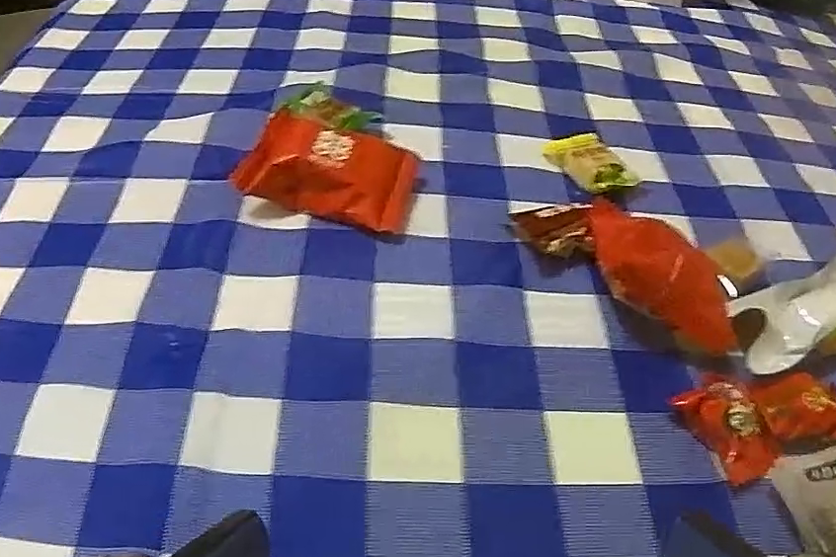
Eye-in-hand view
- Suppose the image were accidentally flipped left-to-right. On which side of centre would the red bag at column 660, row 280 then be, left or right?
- left
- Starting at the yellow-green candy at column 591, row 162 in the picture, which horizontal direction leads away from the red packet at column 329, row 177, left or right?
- right
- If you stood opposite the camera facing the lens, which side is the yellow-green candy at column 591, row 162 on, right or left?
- left
